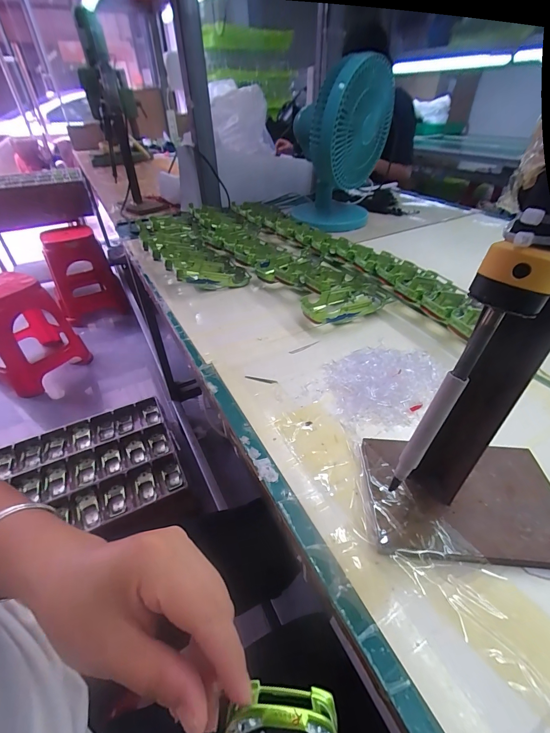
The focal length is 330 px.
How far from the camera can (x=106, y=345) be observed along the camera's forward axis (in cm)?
179.9

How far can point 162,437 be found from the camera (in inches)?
46.56

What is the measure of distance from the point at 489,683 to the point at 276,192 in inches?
47.96

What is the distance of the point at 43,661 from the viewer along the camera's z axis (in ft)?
0.95

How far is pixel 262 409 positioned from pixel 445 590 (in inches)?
8.44

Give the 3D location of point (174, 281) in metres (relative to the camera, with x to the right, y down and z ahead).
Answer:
(-0.184, -0.156, 0.609)

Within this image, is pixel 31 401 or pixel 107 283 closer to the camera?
pixel 31 401

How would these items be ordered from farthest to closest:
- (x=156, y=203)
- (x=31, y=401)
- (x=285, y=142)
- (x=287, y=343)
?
1. (x=31, y=401)
2. (x=285, y=142)
3. (x=156, y=203)
4. (x=287, y=343)

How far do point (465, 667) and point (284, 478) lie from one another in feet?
0.54

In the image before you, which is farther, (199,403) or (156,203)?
(199,403)

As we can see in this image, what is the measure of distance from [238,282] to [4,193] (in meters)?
1.96

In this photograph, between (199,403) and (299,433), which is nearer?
(299,433)

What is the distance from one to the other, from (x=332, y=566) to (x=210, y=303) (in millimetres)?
436

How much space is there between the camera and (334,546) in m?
0.25

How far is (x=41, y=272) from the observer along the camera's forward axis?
215.2 centimetres

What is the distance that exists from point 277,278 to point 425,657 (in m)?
0.47

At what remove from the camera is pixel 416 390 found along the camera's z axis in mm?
367

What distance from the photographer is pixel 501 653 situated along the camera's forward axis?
0.20 metres

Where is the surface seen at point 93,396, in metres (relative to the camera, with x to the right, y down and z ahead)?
(-0.901, 0.151, 1.647)

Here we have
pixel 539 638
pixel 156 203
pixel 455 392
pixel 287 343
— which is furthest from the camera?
pixel 156 203

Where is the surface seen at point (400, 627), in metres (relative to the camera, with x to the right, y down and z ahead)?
(0.081, 0.168, 0.213)

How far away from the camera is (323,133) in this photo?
65.3 centimetres

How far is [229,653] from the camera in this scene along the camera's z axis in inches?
5.67
